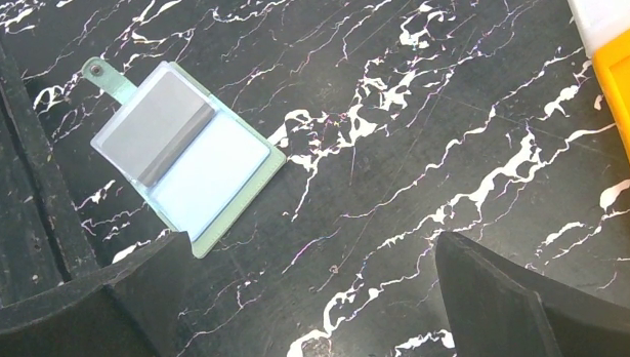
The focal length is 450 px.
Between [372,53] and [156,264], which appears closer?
[156,264]

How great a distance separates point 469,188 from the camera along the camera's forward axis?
1.001ft

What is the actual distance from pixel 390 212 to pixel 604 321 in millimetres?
251

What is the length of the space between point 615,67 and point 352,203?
186mm

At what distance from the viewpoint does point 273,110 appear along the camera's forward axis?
0.367m

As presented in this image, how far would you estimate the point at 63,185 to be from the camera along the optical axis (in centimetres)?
40.6

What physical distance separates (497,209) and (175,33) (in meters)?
0.326

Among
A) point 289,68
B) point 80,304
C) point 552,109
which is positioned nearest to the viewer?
point 80,304

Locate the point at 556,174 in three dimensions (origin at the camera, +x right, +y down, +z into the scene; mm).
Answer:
(161, -2, 292)

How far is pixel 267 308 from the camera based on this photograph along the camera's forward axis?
12.53 inches

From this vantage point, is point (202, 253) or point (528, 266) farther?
point (202, 253)

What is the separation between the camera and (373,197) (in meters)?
0.322

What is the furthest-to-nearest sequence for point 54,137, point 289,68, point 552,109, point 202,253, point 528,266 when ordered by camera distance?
point 54,137, point 289,68, point 202,253, point 552,109, point 528,266

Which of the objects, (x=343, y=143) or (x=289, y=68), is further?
(x=289, y=68)

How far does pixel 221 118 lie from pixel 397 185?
155 millimetres

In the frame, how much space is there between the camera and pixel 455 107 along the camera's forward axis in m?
0.325

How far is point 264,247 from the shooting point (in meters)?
0.333

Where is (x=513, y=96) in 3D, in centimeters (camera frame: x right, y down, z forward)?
(14.2, -5.8, 31.6)

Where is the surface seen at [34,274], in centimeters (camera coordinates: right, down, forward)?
(-24.6, 8.4, 38.6)

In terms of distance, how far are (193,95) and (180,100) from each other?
0.035 ft

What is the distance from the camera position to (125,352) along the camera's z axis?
9.3 centimetres

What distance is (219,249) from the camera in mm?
342

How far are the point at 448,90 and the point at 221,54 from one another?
20.1cm
